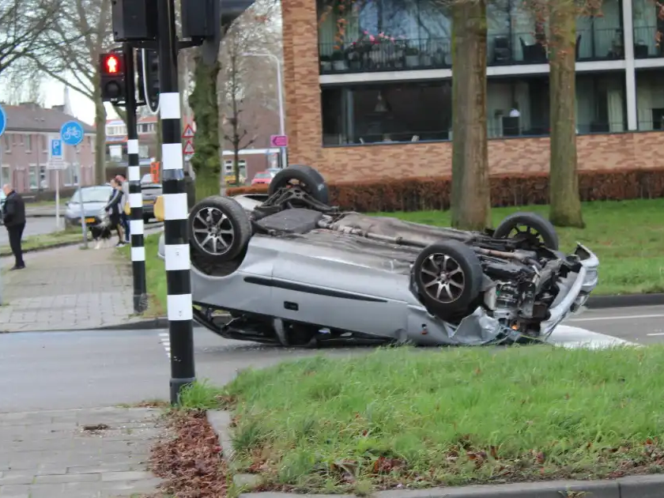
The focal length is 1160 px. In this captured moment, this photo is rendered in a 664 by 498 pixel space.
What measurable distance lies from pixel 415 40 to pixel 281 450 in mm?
32967

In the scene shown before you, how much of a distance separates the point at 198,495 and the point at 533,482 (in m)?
1.68

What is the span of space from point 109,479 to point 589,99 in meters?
34.5

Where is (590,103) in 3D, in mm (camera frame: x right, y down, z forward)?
(8710, -4909, 38684)

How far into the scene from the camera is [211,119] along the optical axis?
2688cm

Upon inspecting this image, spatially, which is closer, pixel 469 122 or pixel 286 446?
pixel 286 446

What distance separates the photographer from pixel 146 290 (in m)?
17.6

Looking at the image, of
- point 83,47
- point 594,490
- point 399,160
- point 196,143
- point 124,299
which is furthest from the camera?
point 83,47

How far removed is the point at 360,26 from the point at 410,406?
3243 cm

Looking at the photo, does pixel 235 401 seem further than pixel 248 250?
No

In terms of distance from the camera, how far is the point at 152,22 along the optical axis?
25.9 feet

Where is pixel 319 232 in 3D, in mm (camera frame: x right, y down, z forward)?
(-125, -174, 11879)

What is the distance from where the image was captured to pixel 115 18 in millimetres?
7877

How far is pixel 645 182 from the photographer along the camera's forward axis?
35026 millimetres

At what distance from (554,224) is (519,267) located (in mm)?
15563

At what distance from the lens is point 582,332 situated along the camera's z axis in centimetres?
1226

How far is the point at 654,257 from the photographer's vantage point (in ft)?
64.7

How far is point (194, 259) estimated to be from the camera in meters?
11.5

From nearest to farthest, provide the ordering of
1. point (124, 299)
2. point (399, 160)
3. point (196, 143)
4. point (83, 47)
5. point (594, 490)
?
point (594, 490) → point (124, 299) → point (196, 143) → point (399, 160) → point (83, 47)

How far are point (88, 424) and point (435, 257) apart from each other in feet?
13.3

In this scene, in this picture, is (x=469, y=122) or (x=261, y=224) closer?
(x=261, y=224)

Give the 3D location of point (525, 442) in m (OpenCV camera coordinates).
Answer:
(0.99, 0.99, 5.92)

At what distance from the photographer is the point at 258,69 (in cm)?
7772
